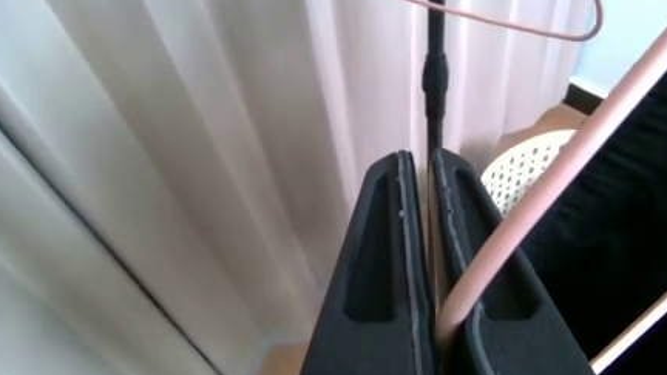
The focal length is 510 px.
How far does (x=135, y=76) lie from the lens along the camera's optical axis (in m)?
0.66

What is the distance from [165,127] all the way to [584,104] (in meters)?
1.45

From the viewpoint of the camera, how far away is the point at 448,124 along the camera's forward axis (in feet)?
4.10

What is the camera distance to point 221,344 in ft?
3.51

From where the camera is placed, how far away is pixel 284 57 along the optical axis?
2.603 feet

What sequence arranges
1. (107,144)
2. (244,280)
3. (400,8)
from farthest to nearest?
1. (244,280)
2. (400,8)
3. (107,144)

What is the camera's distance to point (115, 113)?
0.68 meters

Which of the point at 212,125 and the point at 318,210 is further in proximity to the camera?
the point at 318,210

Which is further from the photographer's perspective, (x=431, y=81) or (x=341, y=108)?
(x=341, y=108)

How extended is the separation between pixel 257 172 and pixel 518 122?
1.00 m

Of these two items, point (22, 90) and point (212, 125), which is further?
point (212, 125)

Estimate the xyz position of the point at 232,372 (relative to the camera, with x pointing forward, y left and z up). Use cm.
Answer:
(114.3, 22.3, -41.2)

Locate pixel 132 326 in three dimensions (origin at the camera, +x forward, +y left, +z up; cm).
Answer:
(85.1, 32.6, -22.6)

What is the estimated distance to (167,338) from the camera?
0.91m

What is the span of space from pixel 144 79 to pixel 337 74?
1.164 ft

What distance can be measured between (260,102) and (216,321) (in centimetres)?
46.0

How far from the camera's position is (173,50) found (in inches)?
25.68

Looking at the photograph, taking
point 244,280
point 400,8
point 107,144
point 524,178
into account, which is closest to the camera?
point 107,144

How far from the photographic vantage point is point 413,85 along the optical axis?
1037 millimetres

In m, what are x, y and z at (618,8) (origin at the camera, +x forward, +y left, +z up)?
(1.391, -0.823, 0.520)

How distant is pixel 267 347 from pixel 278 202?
1.530 ft

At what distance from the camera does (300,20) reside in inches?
29.55

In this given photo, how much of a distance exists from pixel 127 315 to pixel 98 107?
1.135ft
